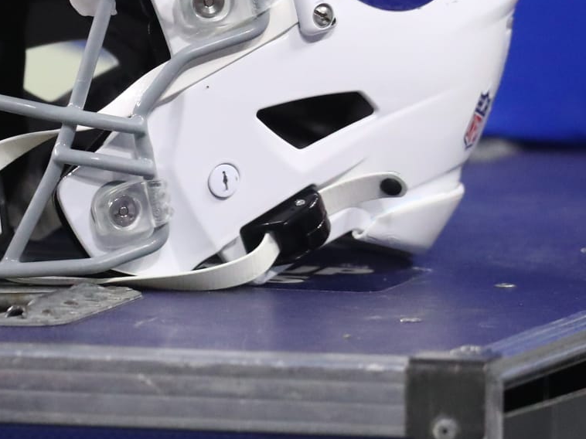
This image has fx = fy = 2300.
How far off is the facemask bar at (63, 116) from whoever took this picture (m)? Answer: 0.924 m
